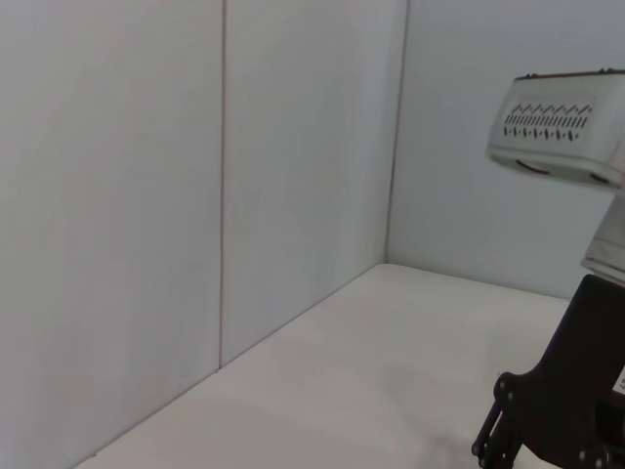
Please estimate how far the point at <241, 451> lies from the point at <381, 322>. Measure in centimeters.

It comes to 26.6 cm.

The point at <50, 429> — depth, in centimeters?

That's 37.0 cm.

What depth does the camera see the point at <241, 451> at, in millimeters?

I'd say 421 mm.

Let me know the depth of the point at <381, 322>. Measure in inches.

About 25.5 in from the camera.

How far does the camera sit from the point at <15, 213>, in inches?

Depth: 12.6 in.

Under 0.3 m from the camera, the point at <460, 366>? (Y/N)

N

